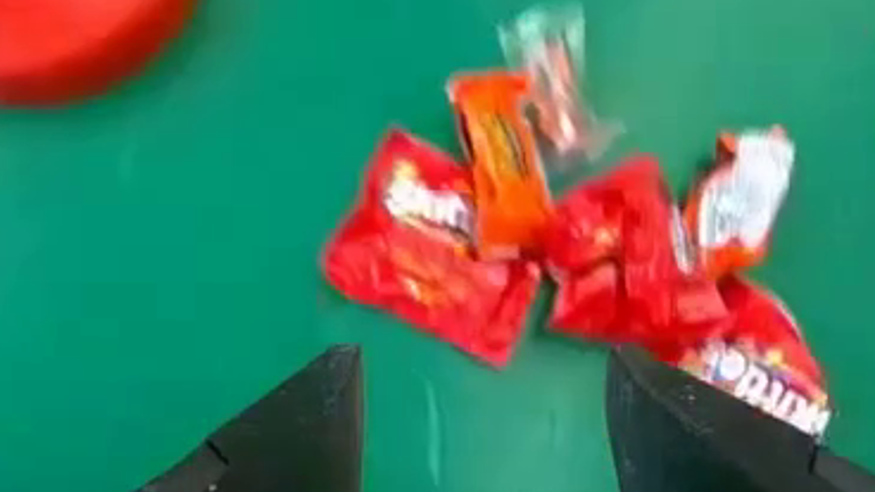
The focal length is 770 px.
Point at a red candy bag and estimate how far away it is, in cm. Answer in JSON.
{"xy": [403, 265], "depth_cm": 30.4}
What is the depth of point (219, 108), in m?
0.331
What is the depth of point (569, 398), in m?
0.302
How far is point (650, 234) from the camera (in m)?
0.305
